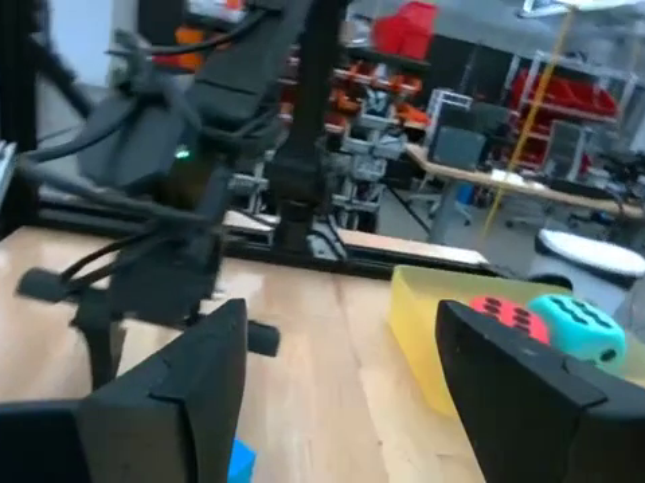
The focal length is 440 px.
the way the cyan die at column 587, row 334 has to move sideways to be horizontally centred in the shot: left.
To get to the spot where the red die at column 519, row 313 is, the cyan die at column 587, row 334 should go, by the camera's axes, 7cm to the left, 2cm up and 1cm forward.
